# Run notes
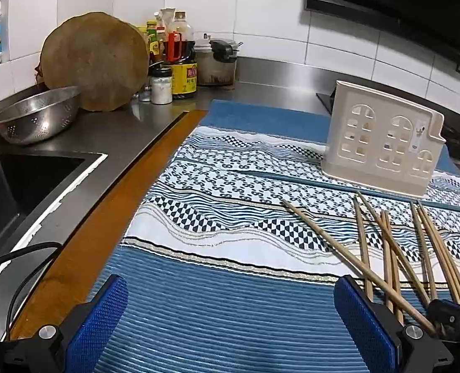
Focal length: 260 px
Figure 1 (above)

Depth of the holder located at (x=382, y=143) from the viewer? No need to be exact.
32 centimeters
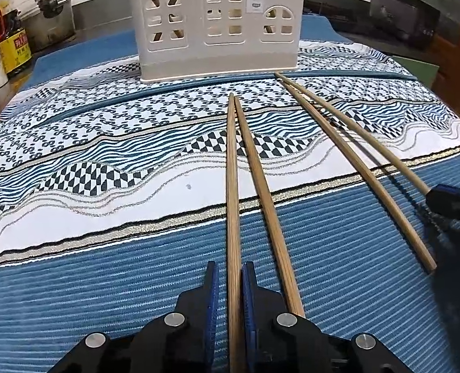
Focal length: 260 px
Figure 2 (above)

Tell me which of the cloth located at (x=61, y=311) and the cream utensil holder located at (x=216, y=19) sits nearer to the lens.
the cloth
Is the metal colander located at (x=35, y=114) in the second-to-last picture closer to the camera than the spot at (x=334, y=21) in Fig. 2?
yes
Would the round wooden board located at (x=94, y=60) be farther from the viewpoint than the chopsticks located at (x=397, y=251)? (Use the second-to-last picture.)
yes
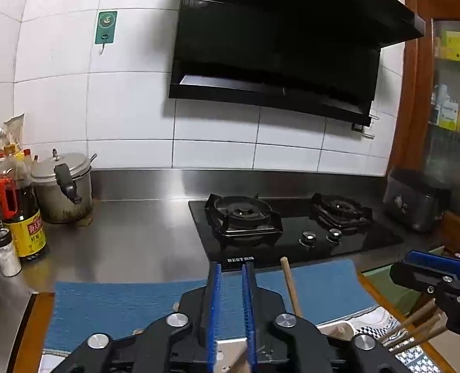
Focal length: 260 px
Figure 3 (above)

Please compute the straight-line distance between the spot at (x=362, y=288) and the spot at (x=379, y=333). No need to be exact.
14 centimeters
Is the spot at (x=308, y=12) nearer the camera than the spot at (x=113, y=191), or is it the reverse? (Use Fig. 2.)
the spot at (x=113, y=191)
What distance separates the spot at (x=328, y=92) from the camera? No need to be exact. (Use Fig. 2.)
26 centimeters
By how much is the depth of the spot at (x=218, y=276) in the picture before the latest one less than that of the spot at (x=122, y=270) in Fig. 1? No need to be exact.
10 centimeters
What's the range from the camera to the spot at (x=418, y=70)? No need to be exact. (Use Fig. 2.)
78 centimeters
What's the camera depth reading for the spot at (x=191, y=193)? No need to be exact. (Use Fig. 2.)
16 centimeters
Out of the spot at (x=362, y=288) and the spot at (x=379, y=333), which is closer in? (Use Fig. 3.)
the spot at (x=379, y=333)
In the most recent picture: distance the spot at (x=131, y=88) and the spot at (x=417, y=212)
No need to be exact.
123 centimeters
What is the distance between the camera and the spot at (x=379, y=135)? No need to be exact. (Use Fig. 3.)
121 centimeters
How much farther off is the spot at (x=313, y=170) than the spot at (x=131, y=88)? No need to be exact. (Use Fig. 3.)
33 centimeters
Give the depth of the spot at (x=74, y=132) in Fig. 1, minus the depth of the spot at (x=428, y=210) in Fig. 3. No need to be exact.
-30 centimeters
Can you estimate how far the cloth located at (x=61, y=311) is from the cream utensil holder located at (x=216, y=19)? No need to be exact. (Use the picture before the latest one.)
28 centimeters
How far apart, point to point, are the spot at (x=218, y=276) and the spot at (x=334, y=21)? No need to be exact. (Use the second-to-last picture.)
101 centimeters
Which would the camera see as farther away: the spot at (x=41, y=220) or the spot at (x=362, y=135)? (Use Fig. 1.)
the spot at (x=362, y=135)
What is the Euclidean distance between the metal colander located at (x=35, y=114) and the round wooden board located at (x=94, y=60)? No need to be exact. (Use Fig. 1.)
24 centimeters
